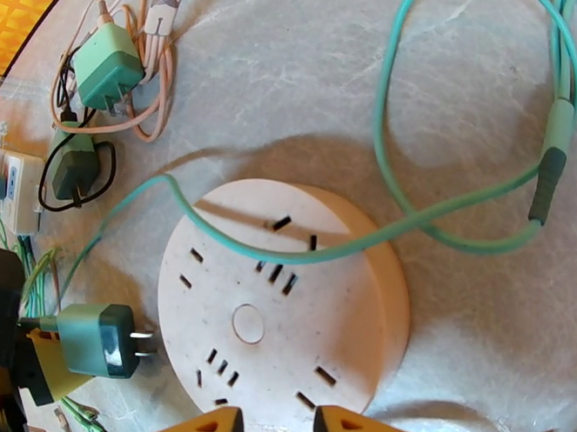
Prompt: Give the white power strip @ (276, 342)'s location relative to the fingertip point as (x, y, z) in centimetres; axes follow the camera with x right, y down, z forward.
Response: (-0.2, -1.1, 2.7)

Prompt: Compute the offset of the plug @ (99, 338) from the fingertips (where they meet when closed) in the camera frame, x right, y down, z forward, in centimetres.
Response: (-10.2, 1.5, 9.1)

